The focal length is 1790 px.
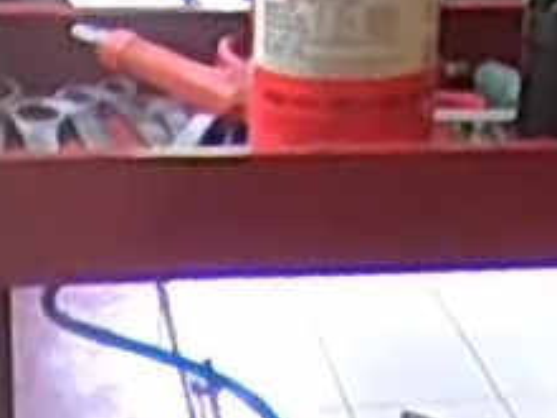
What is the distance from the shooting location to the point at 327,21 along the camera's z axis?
756mm

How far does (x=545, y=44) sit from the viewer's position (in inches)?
30.10

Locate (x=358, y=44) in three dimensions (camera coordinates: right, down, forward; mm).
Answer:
(34, -70, 755)

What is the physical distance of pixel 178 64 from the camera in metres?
0.957

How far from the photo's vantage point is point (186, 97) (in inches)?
37.55

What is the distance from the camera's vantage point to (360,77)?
0.759m

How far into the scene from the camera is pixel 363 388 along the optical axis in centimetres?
224.9

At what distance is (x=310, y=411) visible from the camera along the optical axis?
2.137 m

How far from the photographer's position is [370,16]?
0.750 metres

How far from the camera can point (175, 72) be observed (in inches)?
37.59
